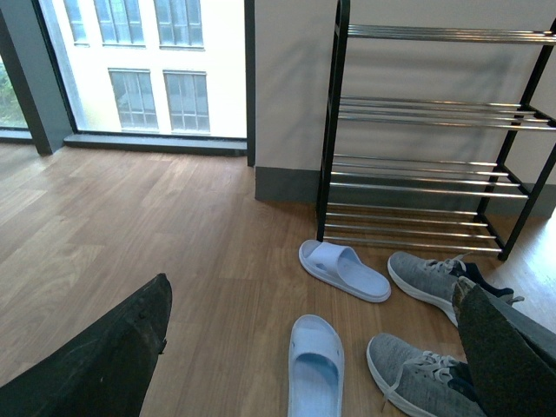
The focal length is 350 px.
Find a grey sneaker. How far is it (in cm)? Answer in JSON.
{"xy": [427, 280], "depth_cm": 74.6}
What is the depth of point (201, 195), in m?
1.145
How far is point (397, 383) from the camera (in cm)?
55.1
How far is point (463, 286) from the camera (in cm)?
9.4
